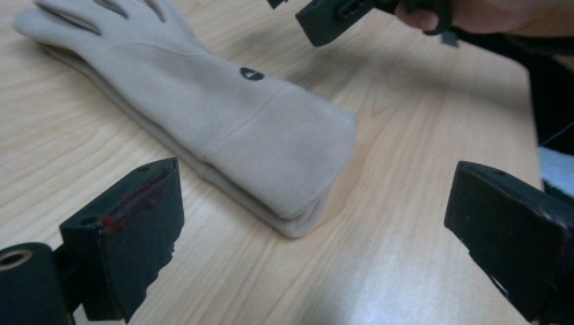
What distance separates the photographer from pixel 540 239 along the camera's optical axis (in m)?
0.063

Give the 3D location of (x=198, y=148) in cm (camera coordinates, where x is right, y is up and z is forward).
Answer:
(-4.8, 0.8, 15.7)

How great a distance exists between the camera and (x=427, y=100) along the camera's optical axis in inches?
10.12

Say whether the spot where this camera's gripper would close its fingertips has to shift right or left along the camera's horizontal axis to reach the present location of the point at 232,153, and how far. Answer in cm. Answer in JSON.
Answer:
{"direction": "left", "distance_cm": 3.8}

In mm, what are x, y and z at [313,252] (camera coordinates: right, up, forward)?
(13, -43, 141)

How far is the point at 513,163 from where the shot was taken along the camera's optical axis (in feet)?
0.710

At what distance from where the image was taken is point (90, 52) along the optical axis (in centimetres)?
18.3

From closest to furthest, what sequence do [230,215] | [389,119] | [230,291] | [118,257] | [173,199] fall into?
[118,257]
[173,199]
[230,291]
[230,215]
[389,119]

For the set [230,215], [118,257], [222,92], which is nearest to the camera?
[118,257]

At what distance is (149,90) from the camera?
17.5 centimetres

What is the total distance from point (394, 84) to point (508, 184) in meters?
0.212

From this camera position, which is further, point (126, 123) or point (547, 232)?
point (126, 123)

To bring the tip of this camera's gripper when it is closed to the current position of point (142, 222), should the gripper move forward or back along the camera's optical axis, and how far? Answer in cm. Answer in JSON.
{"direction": "back", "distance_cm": 4.5}

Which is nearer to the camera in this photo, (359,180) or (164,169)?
(164,169)

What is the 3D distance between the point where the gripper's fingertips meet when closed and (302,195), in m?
0.032

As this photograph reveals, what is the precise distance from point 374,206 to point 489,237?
9.1 centimetres

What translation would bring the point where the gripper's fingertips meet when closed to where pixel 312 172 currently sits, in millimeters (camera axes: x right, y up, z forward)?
(3, 2, 38)

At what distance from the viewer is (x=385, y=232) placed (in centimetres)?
15.6

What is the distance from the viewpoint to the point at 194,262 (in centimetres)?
12.9

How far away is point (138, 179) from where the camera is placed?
0.240 ft

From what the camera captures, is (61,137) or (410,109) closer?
(61,137)

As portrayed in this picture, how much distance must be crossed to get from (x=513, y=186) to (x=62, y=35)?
0.251 metres

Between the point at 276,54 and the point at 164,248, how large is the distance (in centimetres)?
22.4

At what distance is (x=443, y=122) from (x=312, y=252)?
16.9 cm

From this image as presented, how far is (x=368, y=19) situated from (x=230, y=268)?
0.353 meters

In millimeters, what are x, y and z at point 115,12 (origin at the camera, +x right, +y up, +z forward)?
(-117, 102, 198)

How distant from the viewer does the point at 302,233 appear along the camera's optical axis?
0.481 ft
